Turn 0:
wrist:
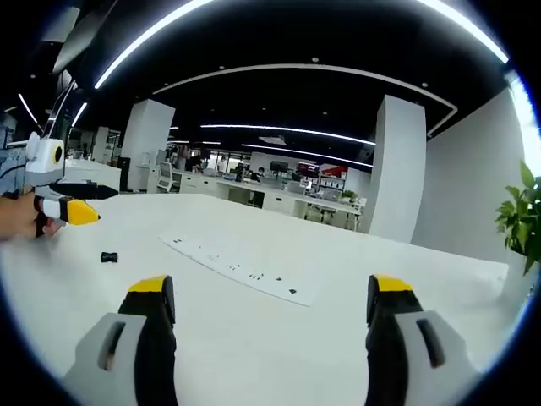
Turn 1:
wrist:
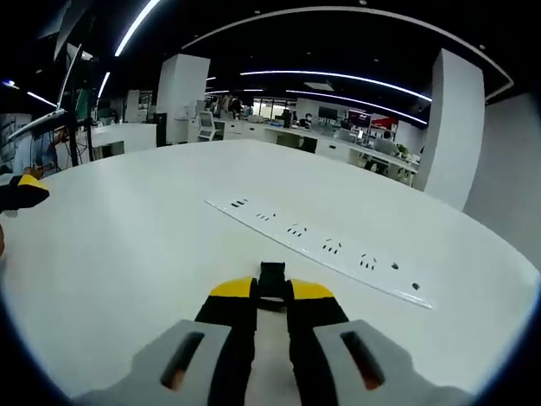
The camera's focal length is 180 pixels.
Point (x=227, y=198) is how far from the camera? Somewhere near 24.2 centimeters.
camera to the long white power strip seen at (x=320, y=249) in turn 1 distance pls About 17.0 centimeters from the camera.
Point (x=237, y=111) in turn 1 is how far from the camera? Approximately 423.3 centimeters.
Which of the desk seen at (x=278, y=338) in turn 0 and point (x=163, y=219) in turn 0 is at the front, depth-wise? The desk seen at (x=278, y=338) in turn 0 is closer.
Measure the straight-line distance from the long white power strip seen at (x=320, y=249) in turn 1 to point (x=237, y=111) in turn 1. About 482.4 centimeters apart.
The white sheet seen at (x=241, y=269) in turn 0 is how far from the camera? I'd estimate 26.1 centimeters.
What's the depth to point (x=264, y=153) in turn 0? Depth: 483.2 centimeters.
